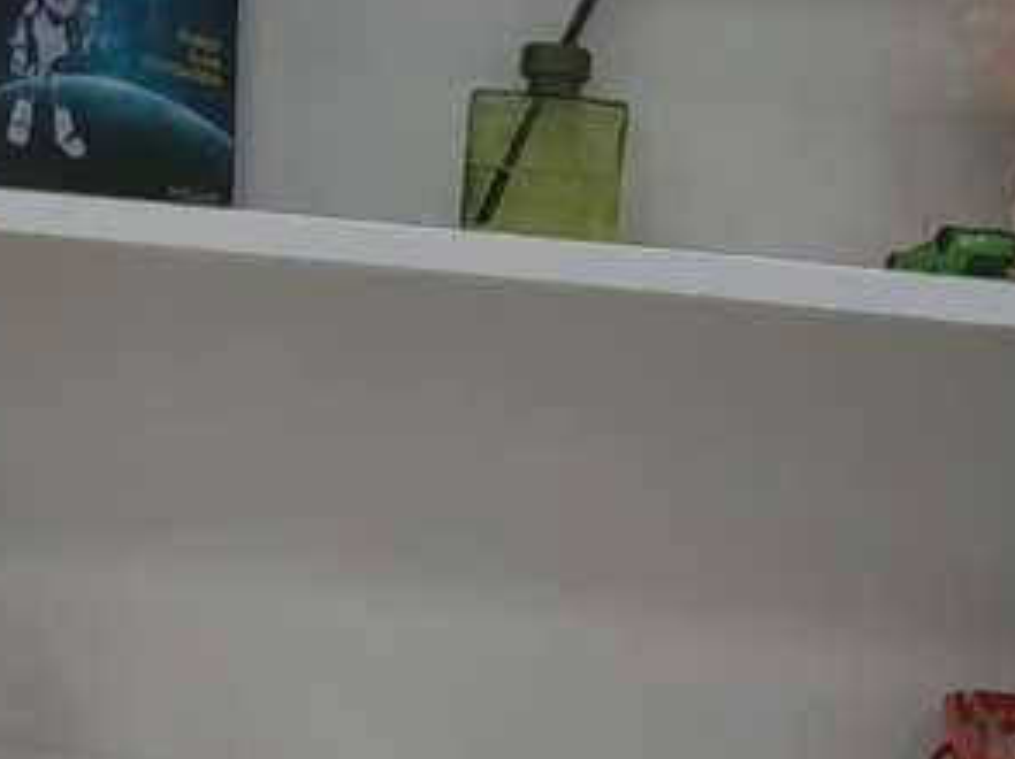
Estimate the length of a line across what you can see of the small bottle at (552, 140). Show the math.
Real span ≈ 8.6 cm
Opposite edges: (466, 134), (624, 145)
Apparent span = √((624 - 466)² + (145 - 134)²) = 158 px
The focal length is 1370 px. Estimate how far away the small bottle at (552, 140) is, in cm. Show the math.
Distance = focal length · real span / apparent span = 1370 · 8.6 / 158 = 74.6 cm
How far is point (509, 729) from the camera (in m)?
0.829
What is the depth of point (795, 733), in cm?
81.2
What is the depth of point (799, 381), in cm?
78.0
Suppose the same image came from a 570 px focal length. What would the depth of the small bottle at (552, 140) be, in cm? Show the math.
Distance = focal length · real span / apparent span = 570 · 8.6 / 158 = 31.0 cm
